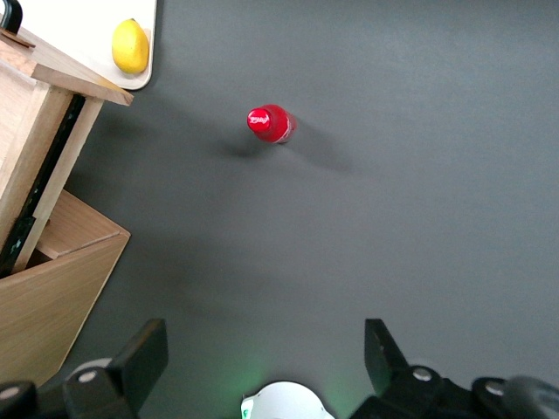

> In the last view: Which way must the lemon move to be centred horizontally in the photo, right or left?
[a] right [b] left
[a] right
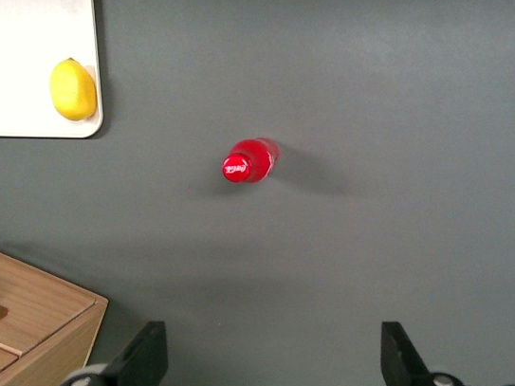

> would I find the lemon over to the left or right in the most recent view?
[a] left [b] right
[a] left
